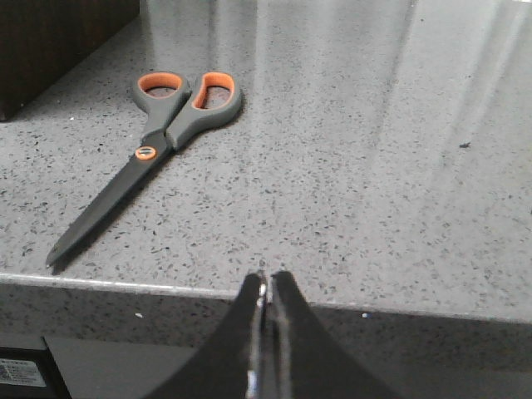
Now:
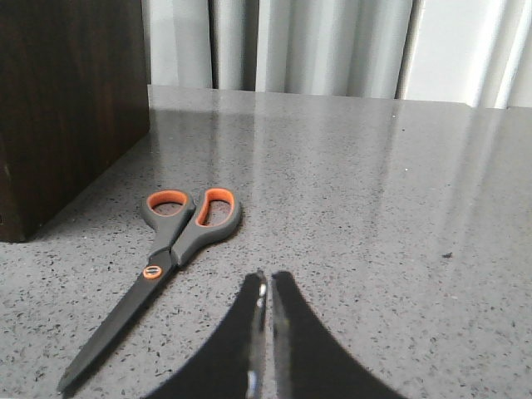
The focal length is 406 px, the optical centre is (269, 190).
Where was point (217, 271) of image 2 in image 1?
[216, 156]
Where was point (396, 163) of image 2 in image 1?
[414, 53]
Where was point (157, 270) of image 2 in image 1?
[151, 151]
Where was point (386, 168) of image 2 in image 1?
[402, 58]
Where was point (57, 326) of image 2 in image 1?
[44, 204]
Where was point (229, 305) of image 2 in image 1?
[229, 189]
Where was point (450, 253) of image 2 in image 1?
[468, 143]
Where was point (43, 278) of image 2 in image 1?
[27, 157]
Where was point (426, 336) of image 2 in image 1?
[438, 221]
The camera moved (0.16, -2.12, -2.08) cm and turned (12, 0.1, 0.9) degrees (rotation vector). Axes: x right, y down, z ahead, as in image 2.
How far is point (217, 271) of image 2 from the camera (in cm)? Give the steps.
In image 1: (216, 156)
Lens distortion: small
Without the rotation = (216, 156) rotated by (-12, -0.1, -0.9) degrees = (215, 242)
Disparity in y = 242 - 271 = -29 px
Pixels from centre = 242 - 190 = 52 px
Depth = (focal length * move down - pixels from centre * move ahead) / disparity = (406 * (-2.12) - 52 * (-2.08)) / (-29) = (-860.72 - (-108.16)) / (-29) = -752.56 / (-29) = 26.0 cm
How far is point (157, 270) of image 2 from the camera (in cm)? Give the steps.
In image 1: (151, 151)
Lens distortion: small
Without the rotation = (151, 151) rotated by (-12, -0.1, -0.9) degrees = (150, 238)
Disparity in y = 238 - 270 = -32 px
Pixels from centre = 238 - 190 = 48 px
Depth = (focal length * move down - pixels from centre * move ahead) / disparity = (406 * (-2.12) - 48 * (-2.08)) / (-32) = (-860.72 - (-99.84)) / (-32) = -760.88 / (-32) = 23.8 cm
